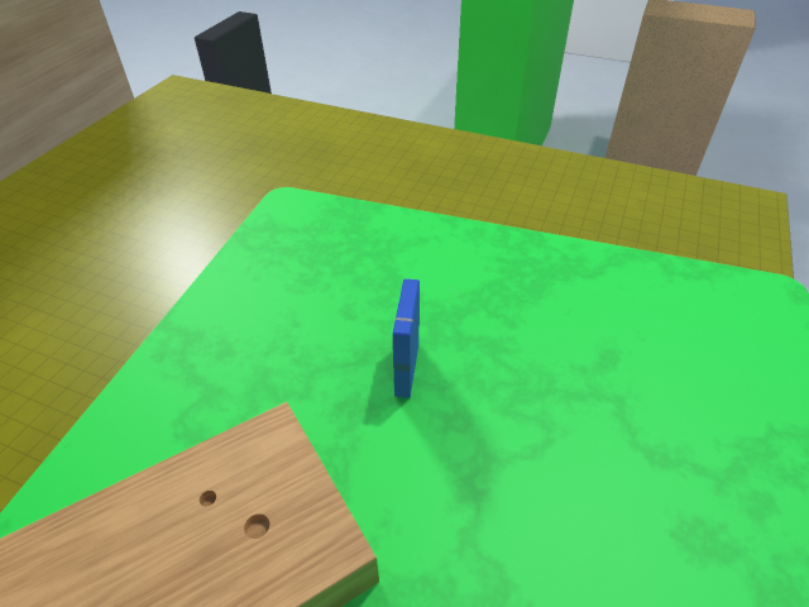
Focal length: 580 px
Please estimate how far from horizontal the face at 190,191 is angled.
0 degrees.
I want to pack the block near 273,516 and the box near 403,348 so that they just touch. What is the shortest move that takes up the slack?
6.0 centimetres.
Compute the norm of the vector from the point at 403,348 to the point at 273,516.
10.6 centimetres.
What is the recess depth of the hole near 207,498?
0.6 centimetres.
